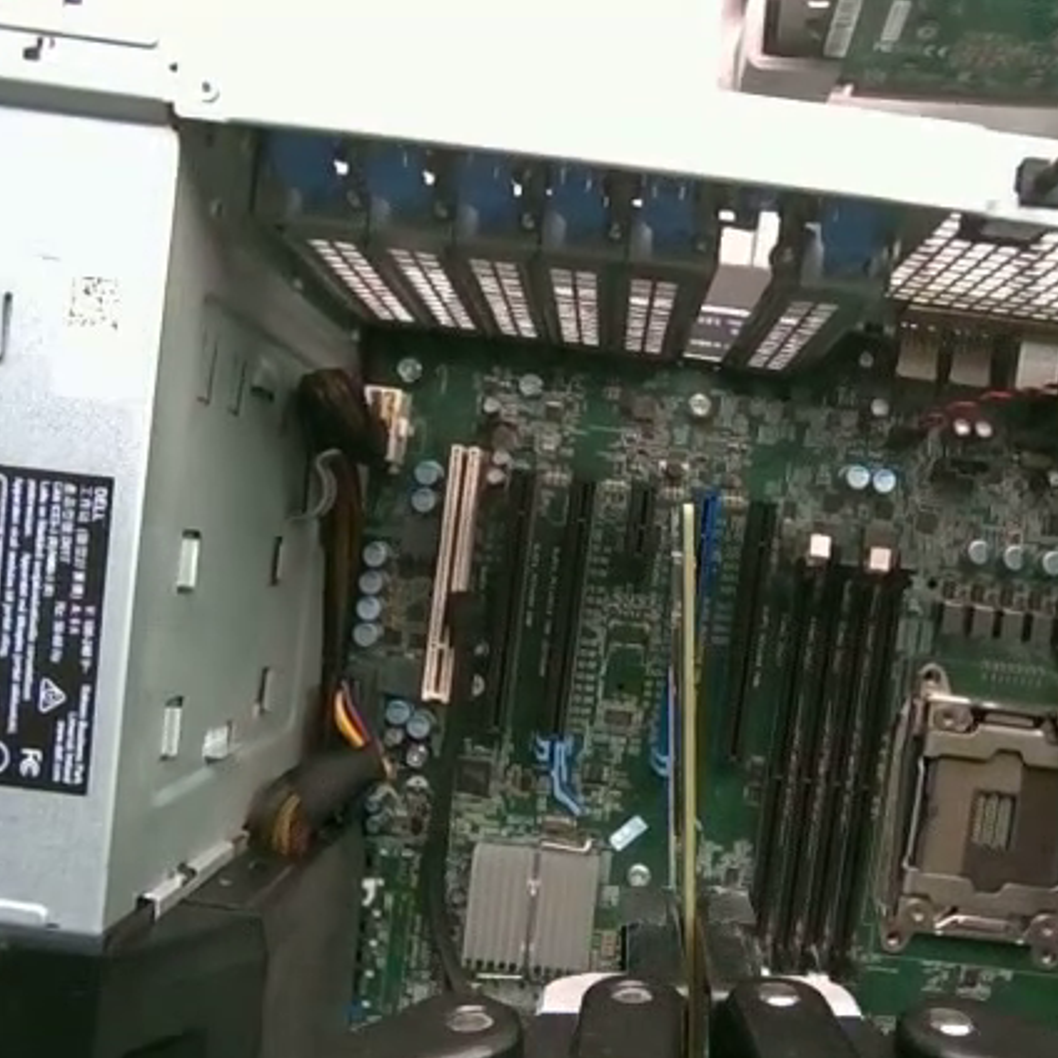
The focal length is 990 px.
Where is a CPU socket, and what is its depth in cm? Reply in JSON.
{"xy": [989, 827], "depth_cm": 34.6}
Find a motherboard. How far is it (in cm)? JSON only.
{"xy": [984, 620], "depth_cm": 33.8}
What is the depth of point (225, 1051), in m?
0.224
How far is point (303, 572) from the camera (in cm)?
30.9
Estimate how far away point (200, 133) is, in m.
0.199
